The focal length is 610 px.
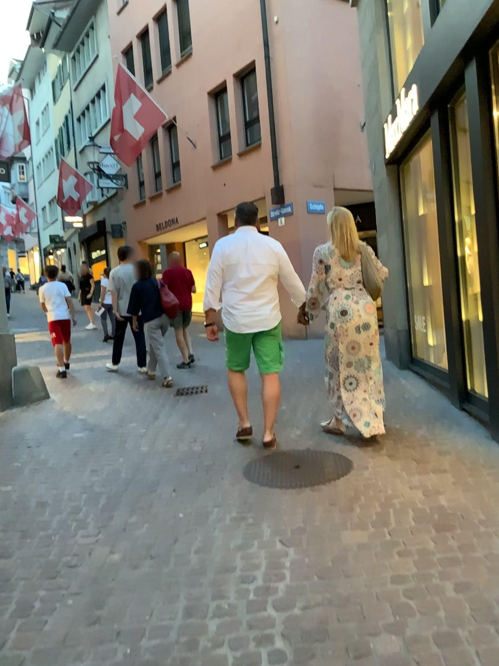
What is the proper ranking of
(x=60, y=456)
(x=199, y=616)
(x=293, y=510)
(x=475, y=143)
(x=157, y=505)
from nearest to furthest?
(x=199, y=616) → (x=293, y=510) → (x=157, y=505) → (x=475, y=143) → (x=60, y=456)

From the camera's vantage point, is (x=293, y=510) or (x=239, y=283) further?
(x=239, y=283)

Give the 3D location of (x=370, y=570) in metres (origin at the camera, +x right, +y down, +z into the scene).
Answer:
(0.50, 0.99, 2.55)

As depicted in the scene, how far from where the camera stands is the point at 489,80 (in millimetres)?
3784

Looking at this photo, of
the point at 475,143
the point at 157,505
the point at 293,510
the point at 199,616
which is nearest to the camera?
the point at 199,616

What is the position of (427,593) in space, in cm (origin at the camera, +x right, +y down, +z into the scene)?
(67, 99, 233)

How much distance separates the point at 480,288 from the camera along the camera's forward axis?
155 inches

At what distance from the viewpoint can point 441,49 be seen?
13.2 feet

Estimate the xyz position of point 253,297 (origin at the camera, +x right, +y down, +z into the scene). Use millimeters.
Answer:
(30, -252, 4271)

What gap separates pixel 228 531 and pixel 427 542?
975mm

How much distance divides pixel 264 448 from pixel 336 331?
3.25 ft

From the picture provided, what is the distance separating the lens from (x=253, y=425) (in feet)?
15.0

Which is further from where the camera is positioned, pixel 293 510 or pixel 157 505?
pixel 157 505

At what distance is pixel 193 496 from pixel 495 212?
8.46 ft

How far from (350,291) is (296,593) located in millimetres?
2340

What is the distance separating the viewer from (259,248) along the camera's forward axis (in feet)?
14.0

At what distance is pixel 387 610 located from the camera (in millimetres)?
2250

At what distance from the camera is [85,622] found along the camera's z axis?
7.90 feet

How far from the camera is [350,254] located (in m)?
4.33

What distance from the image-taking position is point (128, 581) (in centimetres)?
269

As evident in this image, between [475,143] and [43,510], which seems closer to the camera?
[43,510]

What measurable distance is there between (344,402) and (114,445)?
185 centimetres

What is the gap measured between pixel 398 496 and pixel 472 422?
137 centimetres
